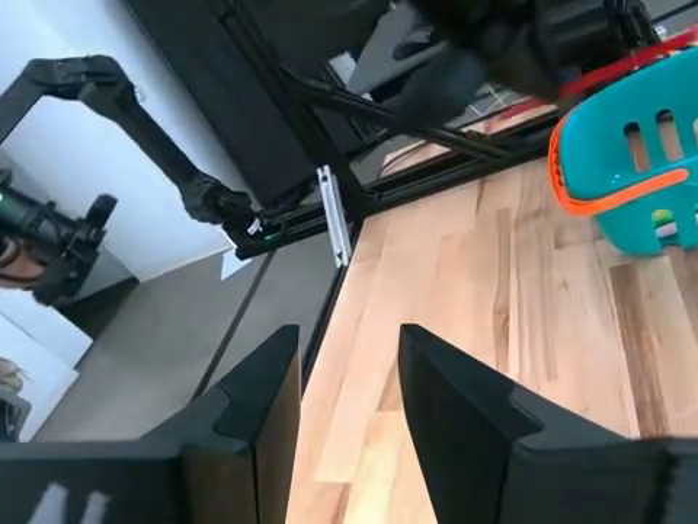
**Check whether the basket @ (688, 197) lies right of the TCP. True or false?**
True

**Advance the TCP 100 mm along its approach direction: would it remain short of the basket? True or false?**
True

